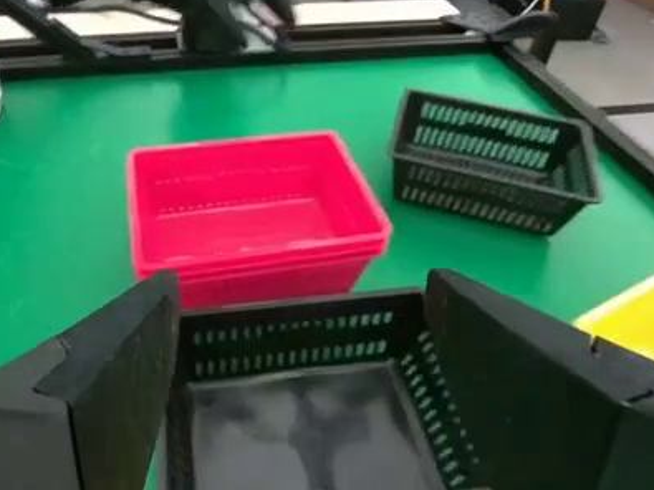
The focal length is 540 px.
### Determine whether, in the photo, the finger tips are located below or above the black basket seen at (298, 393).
Above

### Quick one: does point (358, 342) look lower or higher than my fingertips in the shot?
Lower

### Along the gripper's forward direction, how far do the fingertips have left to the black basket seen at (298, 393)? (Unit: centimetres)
About 15.3cm

